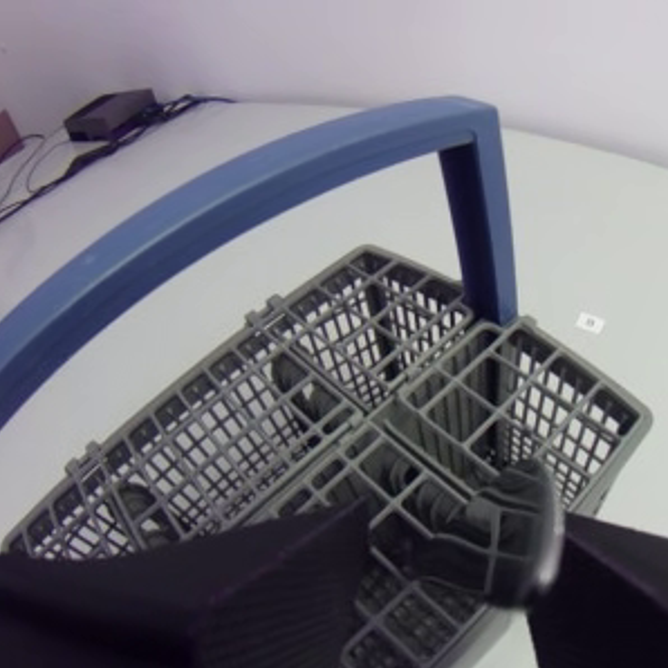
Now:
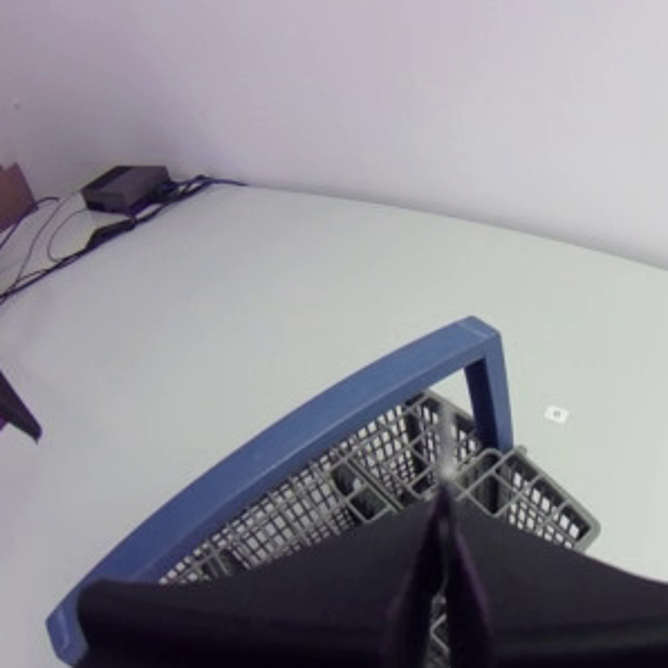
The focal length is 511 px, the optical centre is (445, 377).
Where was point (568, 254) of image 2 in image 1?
[592, 159]
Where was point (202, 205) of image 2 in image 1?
[189, 123]
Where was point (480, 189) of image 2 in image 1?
[493, 90]
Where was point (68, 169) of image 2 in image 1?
[54, 106]
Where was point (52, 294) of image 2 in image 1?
[26, 225]
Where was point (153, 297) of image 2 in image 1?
[127, 214]
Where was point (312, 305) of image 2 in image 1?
[300, 210]
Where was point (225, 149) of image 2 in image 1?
[214, 67]
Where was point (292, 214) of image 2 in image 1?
[283, 124]
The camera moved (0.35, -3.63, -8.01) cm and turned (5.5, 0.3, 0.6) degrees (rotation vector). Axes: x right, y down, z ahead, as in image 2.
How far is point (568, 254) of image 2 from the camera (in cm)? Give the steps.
Same point in image 1: (592, 159)
Lens distortion: too large to triangulate
Depth by eye ≈ 59.8 cm
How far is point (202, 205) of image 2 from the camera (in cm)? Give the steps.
Same point in image 1: (189, 123)
Lens distortion: too large to triangulate
Depth by eye ≈ 80.9 cm
